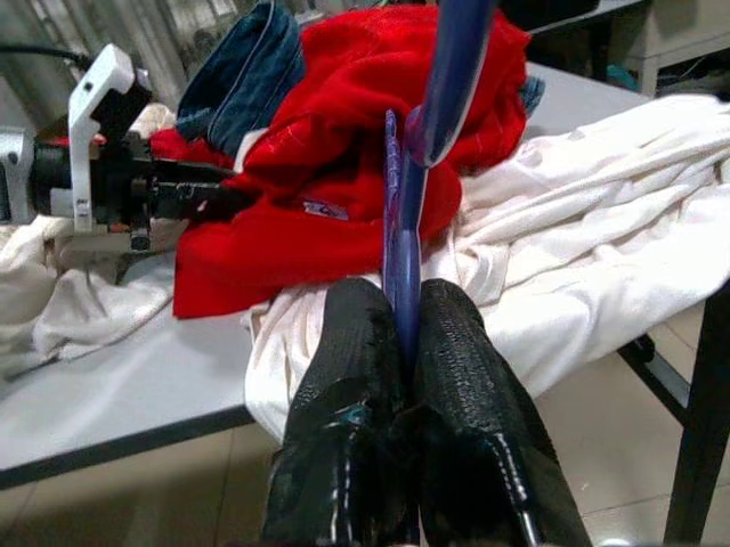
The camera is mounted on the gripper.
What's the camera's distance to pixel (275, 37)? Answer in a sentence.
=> Measured from the camera, pixel (275, 37) is 0.379 m away.
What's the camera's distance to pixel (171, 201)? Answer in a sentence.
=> Measured from the camera, pixel (171, 201) is 0.317 m away.
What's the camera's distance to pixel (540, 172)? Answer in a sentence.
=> Measured from the camera, pixel (540, 172) is 0.291 m away.
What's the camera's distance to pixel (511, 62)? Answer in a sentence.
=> Measured from the camera, pixel (511, 62) is 0.299 m away.
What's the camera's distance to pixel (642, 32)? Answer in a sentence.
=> Measured from the camera, pixel (642, 32) is 0.875 m away.
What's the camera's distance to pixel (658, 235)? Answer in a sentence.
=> Measured from the camera, pixel (658, 235) is 0.263 m away.
